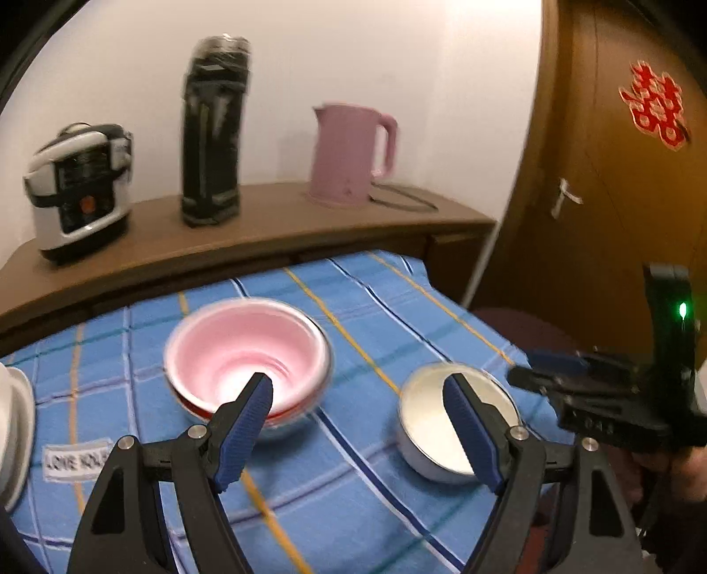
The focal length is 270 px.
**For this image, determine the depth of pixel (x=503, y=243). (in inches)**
It's about 30.4 in away.

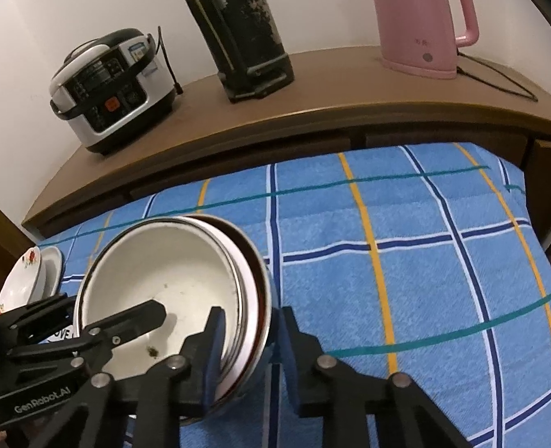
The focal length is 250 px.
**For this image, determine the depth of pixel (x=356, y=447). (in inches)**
It's about 1.5 in away.

